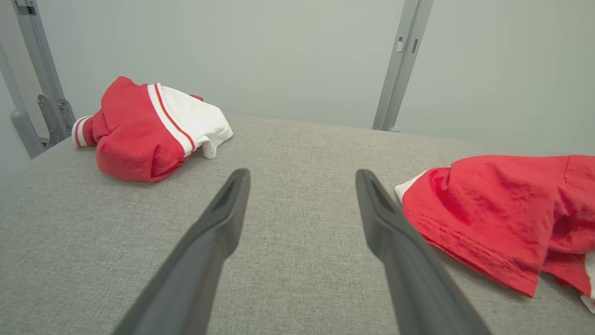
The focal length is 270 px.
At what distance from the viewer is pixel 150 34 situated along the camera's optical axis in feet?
2.26

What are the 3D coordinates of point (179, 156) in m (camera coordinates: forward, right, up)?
(0.293, -0.132, 0.013)

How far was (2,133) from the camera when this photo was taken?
24.47 inches

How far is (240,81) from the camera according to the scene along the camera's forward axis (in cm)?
75.7

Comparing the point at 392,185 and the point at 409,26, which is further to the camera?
the point at 409,26

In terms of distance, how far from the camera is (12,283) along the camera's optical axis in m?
0.19

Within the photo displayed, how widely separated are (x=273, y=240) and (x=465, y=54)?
0.77 m

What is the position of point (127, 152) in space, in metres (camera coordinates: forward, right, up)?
(0.260, -0.169, 0.015)

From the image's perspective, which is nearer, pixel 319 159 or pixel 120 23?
pixel 319 159

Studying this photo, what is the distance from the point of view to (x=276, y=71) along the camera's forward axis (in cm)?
73.9

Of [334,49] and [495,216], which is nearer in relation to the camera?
[495,216]

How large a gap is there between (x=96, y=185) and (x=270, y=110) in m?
0.57

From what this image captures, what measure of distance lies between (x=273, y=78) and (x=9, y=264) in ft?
2.18

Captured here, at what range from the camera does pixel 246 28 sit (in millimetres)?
681

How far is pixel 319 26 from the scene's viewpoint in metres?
0.68

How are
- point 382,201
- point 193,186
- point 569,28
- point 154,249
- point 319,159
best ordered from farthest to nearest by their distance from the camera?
point 569,28
point 319,159
point 193,186
point 154,249
point 382,201

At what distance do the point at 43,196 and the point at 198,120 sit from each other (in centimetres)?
18.3

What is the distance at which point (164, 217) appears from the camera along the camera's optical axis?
251 millimetres

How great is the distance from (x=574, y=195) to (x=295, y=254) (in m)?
0.25

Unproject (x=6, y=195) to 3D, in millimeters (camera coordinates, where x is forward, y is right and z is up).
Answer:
(263, -308, -30)

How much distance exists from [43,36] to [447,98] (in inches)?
45.71

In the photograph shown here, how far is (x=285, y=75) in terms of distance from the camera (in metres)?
0.74

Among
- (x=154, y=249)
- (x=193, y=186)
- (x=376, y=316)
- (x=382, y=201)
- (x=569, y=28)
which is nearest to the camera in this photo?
(x=382, y=201)
